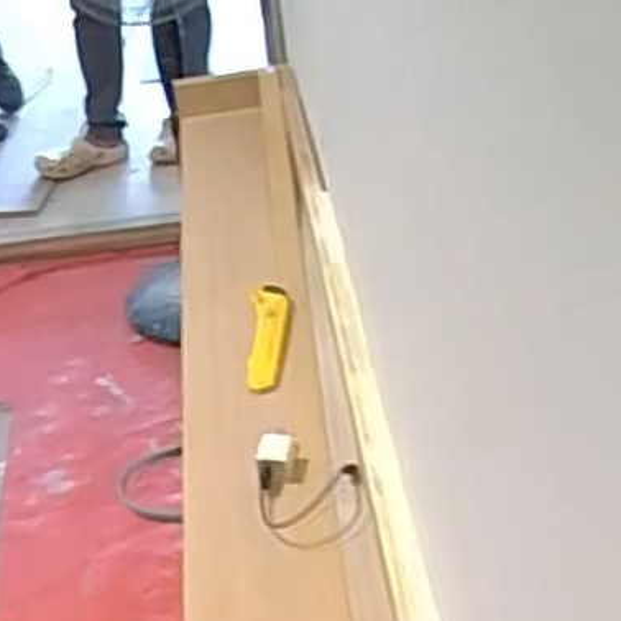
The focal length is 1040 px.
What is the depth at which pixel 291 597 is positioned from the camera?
732 millimetres

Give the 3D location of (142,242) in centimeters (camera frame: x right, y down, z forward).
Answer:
(-43.3, -17.6, 263.0)

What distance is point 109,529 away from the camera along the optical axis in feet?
6.436

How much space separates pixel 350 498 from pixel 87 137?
2.252m

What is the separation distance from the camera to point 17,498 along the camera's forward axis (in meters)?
2.049

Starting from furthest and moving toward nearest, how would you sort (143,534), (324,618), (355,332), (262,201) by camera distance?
(143,534)
(262,201)
(355,332)
(324,618)

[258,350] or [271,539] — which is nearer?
[271,539]

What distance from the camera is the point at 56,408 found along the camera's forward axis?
2271mm

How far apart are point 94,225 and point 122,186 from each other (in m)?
0.133

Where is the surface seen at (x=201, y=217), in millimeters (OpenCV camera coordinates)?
(-146, -124, 1372)

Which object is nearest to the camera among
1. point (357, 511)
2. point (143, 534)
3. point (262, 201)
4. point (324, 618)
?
point (324, 618)

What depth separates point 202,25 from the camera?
2.415 metres

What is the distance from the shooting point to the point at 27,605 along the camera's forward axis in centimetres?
184.6

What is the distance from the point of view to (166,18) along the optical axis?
6.553ft

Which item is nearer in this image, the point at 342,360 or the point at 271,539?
the point at 271,539

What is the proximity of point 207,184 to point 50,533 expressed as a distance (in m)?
0.915

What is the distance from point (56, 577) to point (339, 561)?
1266mm

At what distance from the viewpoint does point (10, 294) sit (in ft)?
8.643

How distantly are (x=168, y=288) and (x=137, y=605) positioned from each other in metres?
0.849

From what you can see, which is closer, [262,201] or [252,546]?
[252,546]

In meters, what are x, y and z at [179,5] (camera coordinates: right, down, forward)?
(-0.251, -0.585, 1.958)

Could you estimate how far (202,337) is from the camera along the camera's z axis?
1.045 meters

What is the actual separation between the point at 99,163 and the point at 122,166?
69mm
